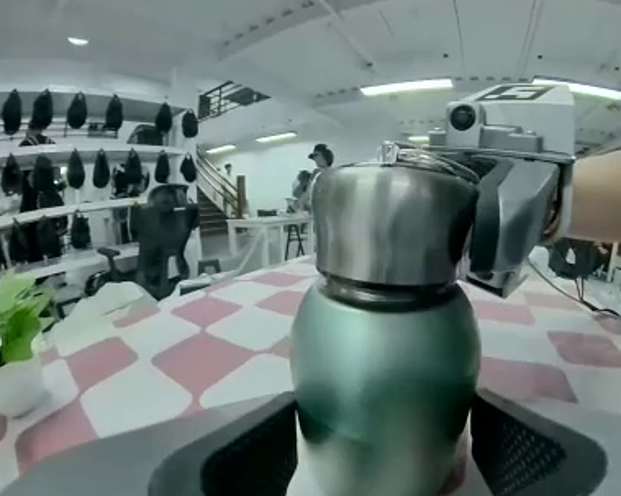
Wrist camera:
**Question:** How far does the camera sit from the steel lid at pixel 395,225? I need it in cm. Tell me briefly.
**Answer:** Estimated at 6.4 centimeters.

**Question:** Which is farther out, the spot at 246,408 or the spot at 279,120? Tell me briefly.
**Answer:** Looks like the spot at 279,120.

**Question:** Which is closest to the camera between the green metal bottle at pixel 384,383 and the spot at 531,287? Tell me briefly.
**Answer:** The green metal bottle at pixel 384,383, I think.

**Question:** What distance is there between the green metal bottle at pixel 384,383 and the steel lid at pixel 395,225? I need it in cm. Tell me briefly.
**Answer:** ~4.3 centimeters

**Question:** Say which is more distant from the camera: the spot at 376,67 or the spot at 438,478. Answer in a sentence.
**Answer:** I'd go with the spot at 376,67.

**Question:** Quick check: how far is the spot at 531,287 from the spot at 438,478? I need it in cm. Tell me briefly.
**Answer:** approx 40.9 centimeters

